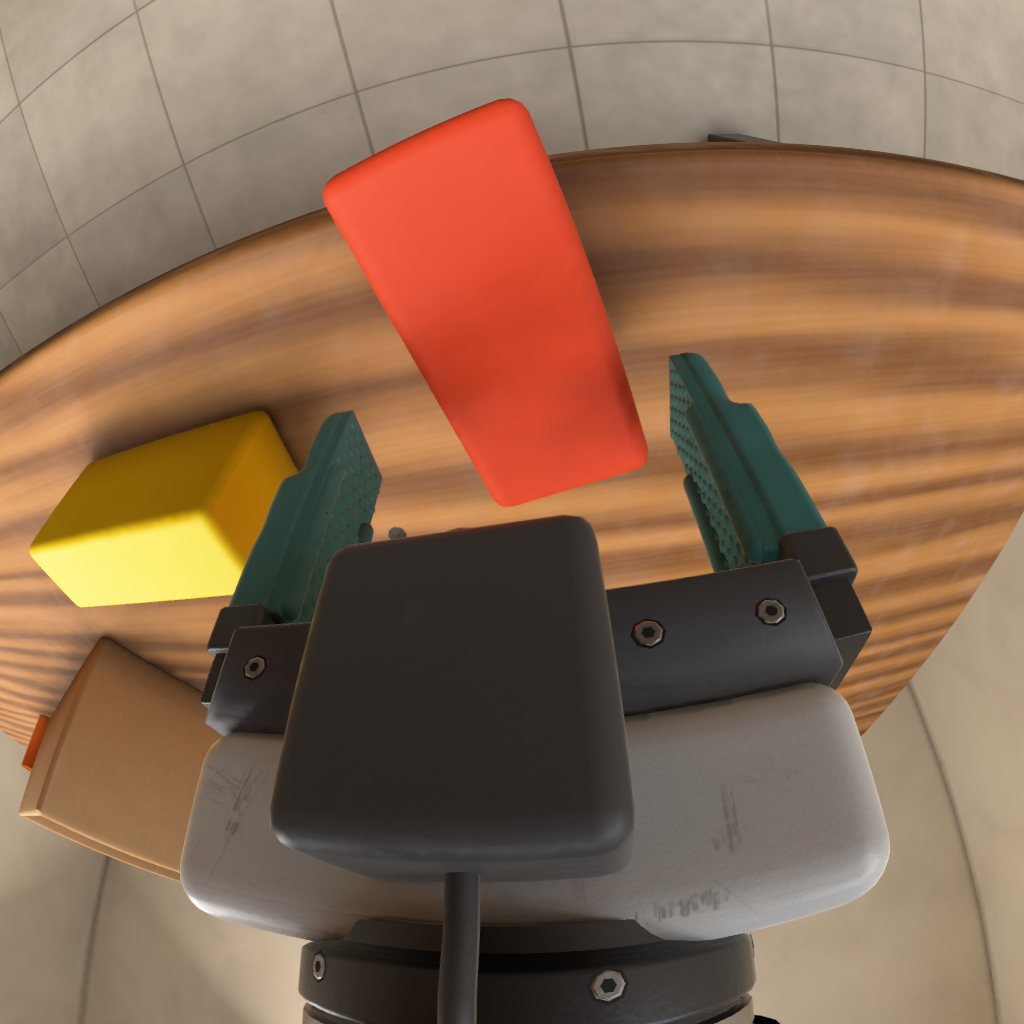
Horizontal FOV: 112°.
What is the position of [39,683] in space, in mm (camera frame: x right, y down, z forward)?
(-784, 284, 589)

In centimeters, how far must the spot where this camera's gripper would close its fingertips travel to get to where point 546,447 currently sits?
2.3

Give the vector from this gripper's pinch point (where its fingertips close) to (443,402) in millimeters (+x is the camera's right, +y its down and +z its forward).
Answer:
(-22, -6, 7)

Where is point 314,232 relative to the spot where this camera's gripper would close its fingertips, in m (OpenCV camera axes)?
(-0.092, -0.102, 0.053)

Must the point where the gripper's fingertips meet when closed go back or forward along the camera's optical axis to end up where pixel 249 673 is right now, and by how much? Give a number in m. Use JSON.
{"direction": "back", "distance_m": 0.081}

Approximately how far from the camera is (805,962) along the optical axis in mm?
1213

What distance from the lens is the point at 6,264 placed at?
2.433 ft

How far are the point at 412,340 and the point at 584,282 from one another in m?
0.052

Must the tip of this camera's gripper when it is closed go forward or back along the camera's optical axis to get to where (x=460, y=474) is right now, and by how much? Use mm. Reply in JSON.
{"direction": "forward", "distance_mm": 155}

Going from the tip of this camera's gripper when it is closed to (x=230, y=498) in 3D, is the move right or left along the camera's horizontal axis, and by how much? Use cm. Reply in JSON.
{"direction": "left", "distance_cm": 13.7}

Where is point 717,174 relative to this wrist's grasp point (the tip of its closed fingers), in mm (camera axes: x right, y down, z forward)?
(92, -124, 34)

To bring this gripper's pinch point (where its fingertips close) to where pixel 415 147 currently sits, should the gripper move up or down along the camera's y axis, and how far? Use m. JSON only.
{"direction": "up", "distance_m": 0.063}

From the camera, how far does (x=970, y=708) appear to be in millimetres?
1416

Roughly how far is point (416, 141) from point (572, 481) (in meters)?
0.121

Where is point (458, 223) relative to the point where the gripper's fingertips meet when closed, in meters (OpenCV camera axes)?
(-0.015, -0.047, -0.033)

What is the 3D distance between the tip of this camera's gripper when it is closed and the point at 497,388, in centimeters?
1.2

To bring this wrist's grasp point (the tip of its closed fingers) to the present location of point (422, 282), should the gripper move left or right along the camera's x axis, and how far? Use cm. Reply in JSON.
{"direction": "left", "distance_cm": 2.6}

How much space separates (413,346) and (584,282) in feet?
0.174

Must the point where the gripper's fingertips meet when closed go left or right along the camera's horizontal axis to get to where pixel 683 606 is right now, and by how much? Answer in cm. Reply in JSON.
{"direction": "right", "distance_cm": 2.3}

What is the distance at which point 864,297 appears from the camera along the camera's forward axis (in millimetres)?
225
